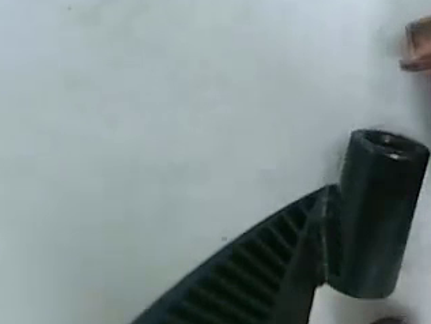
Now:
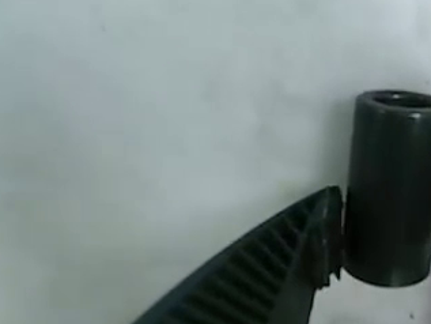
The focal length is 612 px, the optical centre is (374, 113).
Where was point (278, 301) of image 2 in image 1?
on the gripper
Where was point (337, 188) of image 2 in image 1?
on the gripper
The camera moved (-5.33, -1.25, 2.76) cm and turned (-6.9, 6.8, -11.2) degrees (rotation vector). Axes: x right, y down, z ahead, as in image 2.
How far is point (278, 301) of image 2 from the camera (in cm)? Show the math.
In image 1: it moves with the camera, so can't triangulate
Depth by eye ≈ 9.8 cm
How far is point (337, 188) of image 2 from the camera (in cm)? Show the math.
In image 1: it moves with the camera, so can't triangulate
Depth by eye ≈ 13.3 cm
